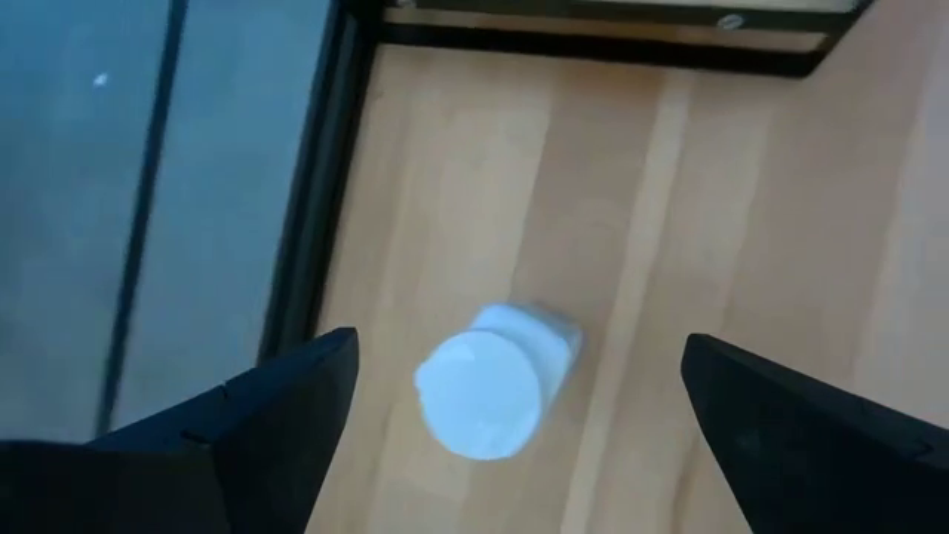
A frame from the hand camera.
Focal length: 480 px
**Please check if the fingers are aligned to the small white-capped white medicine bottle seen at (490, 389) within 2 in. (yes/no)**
Yes.

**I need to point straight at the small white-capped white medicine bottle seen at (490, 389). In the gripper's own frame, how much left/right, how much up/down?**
Left by 0.3 in, down by 1.0 in.

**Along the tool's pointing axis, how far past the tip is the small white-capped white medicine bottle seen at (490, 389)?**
1.0 in.

